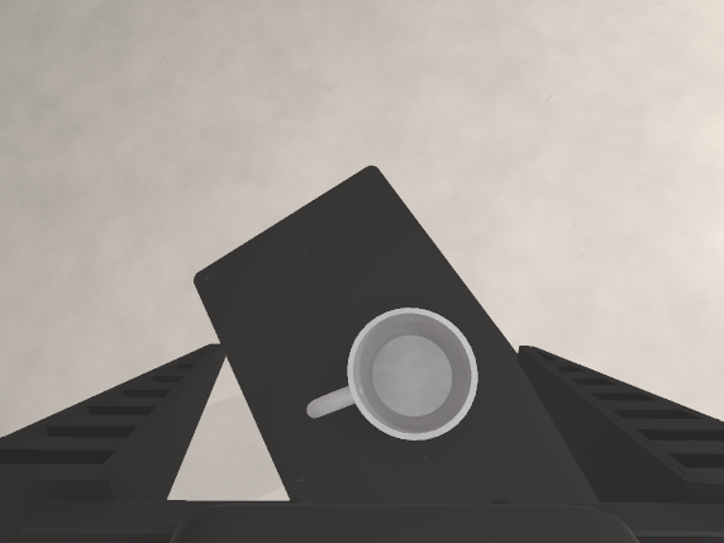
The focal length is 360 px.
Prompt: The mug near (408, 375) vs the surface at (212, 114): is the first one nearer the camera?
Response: yes

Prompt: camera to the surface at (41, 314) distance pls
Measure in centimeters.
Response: about 33.9 centimeters

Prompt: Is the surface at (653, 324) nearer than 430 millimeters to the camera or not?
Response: yes

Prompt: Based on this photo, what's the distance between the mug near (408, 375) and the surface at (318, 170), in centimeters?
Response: about 20.5 centimeters

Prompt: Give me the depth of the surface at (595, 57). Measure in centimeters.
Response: about 33.8 centimeters

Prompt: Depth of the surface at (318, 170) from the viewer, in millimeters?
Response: about 344 millimeters

